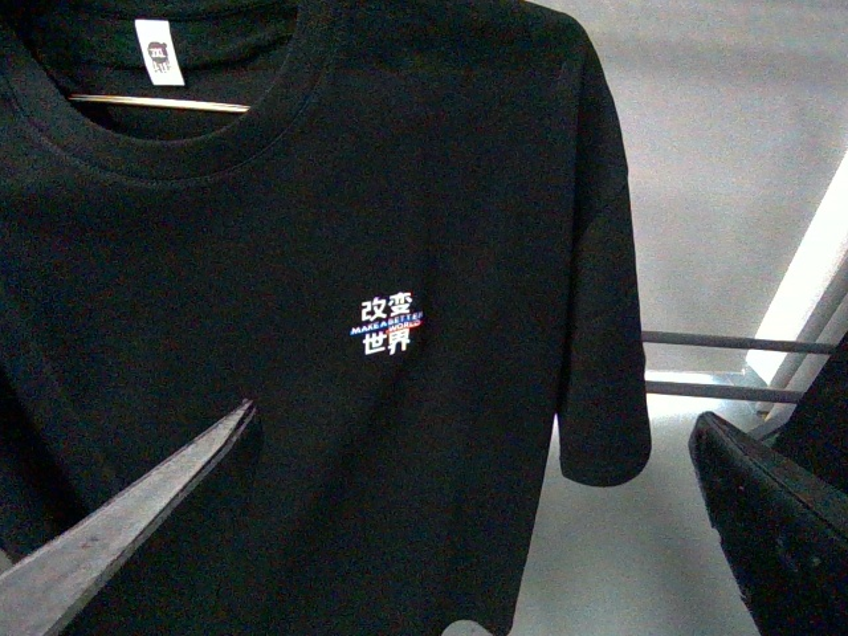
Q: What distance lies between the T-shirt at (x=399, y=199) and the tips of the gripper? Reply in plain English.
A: Straight-line range from the fingertips to the T-shirt at (x=399, y=199): 21.7 centimeters.
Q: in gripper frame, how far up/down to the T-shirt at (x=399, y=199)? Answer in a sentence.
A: For the arm to point straight at the T-shirt at (x=399, y=199), its up/down shift in the end effector's frame is 2.1 centimeters down.
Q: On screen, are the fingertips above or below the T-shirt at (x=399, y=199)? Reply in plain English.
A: In the image, the fingertips are below the T-shirt at (x=399, y=199).
